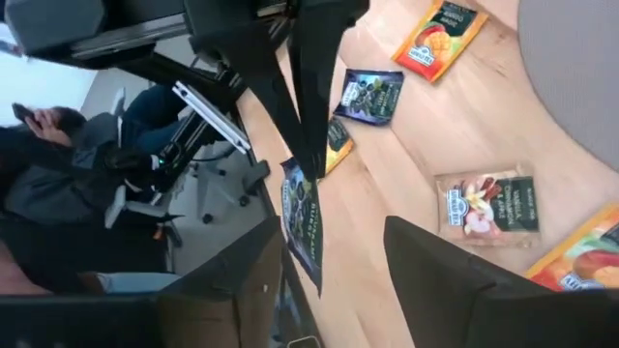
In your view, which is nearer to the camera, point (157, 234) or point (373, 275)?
point (373, 275)

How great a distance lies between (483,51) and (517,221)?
0.520 ft

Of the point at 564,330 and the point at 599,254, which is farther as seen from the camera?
the point at 599,254

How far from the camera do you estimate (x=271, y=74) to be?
5.13 inches

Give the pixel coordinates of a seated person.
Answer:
[58,165]

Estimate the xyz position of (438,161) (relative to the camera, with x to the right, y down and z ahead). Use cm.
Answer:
(12.7, -1.4, 29.9)

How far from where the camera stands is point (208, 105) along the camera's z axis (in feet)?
1.653

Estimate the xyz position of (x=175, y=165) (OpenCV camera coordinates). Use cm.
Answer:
(-27.3, -2.2, 65.3)

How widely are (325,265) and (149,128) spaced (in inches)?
54.41

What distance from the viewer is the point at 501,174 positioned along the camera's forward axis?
0.261 m

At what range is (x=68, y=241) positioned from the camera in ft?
4.639

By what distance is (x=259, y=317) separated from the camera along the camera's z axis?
7.3 centimetres

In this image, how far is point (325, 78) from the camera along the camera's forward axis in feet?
0.443

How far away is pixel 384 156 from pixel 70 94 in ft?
15.876

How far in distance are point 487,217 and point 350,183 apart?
0.483 feet

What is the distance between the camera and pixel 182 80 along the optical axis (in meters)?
0.491

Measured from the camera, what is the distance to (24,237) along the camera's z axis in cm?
128.3

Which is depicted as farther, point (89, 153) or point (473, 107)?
point (89, 153)
